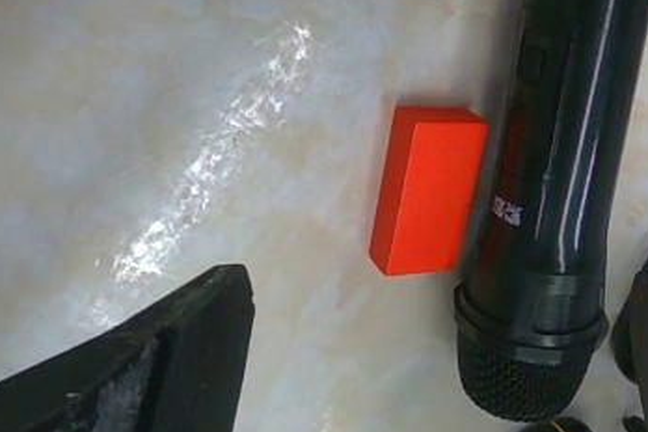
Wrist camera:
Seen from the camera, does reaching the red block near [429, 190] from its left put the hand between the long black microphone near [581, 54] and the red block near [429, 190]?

no

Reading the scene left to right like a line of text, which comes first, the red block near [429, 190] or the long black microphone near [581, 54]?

the red block

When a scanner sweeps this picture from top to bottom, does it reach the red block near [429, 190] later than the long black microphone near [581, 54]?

yes

